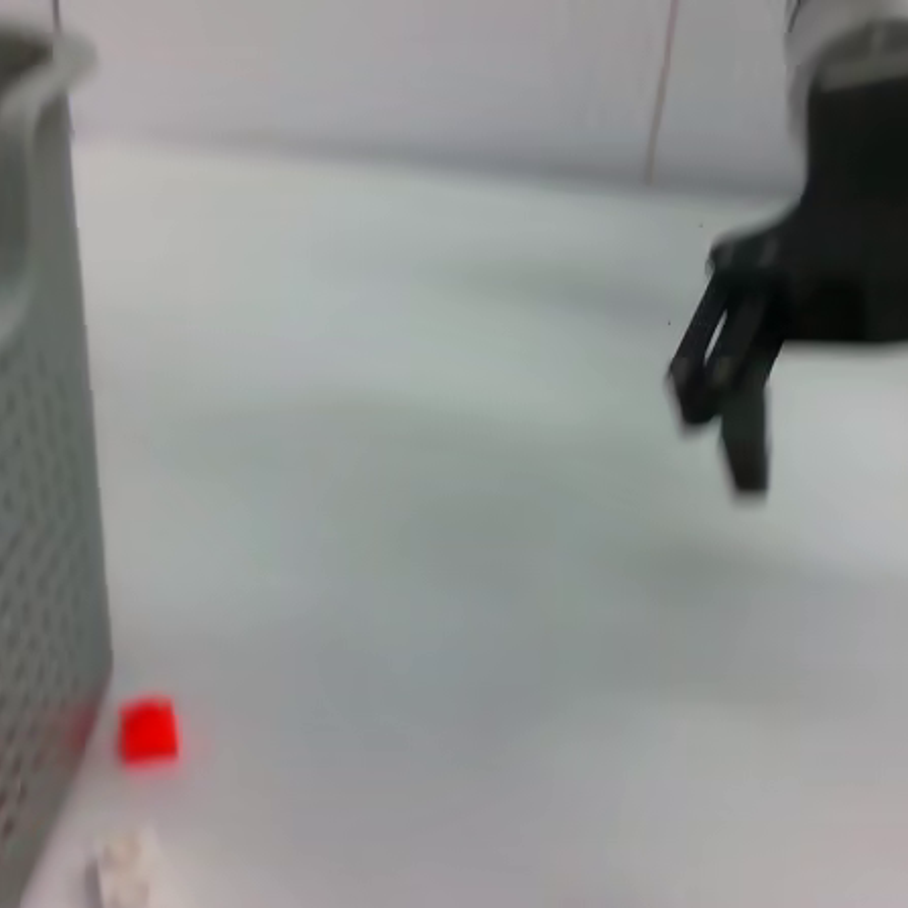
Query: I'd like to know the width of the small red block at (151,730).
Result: 1.7 cm.
